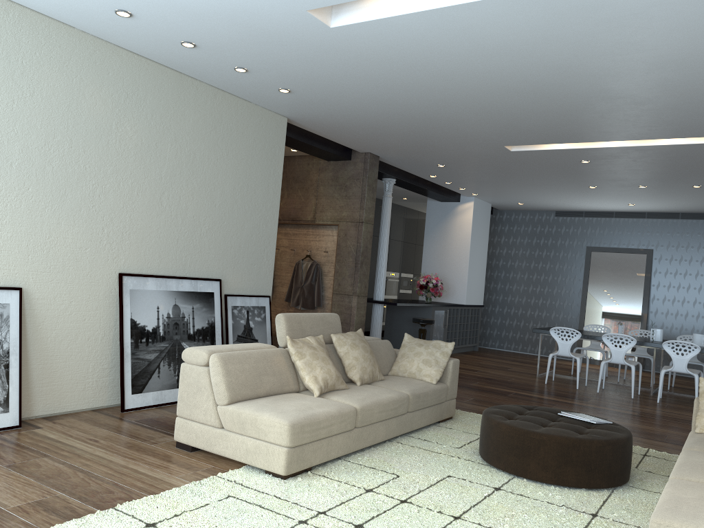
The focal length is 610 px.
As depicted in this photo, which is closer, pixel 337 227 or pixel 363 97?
pixel 363 97

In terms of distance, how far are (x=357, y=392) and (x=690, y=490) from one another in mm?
2374

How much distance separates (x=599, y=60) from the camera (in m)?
4.43

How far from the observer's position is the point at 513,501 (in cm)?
365

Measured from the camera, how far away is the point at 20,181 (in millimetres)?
4409

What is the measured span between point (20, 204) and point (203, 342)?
2088 mm

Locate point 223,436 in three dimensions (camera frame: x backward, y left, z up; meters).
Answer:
(-3.93, 0.83, -1.11)

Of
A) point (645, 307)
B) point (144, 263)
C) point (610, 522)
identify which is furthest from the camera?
point (645, 307)

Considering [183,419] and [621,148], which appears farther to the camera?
[621,148]

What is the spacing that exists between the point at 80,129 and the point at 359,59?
2261mm

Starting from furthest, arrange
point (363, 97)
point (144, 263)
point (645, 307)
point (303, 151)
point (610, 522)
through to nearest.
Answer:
point (645, 307) > point (303, 151) > point (363, 97) > point (144, 263) > point (610, 522)

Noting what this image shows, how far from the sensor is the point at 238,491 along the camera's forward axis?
3422mm

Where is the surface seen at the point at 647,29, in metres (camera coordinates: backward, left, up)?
(-3.86, -1.88, 1.48)

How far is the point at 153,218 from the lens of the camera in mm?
5410

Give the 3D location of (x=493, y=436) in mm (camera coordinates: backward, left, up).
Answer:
(-4296, -996, -1214)

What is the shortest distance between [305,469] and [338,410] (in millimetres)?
456

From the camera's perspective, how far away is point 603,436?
408 centimetres

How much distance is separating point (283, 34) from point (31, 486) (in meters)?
3.34

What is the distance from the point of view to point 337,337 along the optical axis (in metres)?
5.06

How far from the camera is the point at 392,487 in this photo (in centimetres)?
371

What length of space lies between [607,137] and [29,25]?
5.48 m

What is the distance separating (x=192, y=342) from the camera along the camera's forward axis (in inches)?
225

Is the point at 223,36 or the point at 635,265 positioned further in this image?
the point at 635,265
